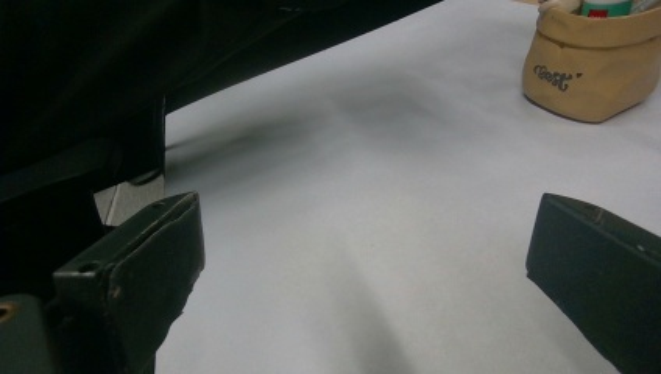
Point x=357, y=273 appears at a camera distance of 21cm.
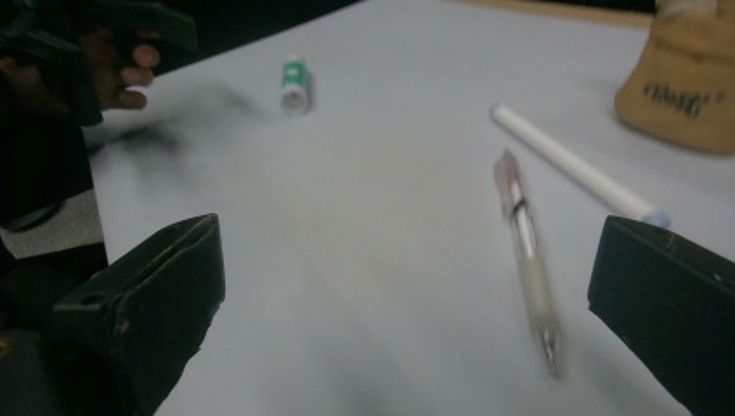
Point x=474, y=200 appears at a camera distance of 23cm.
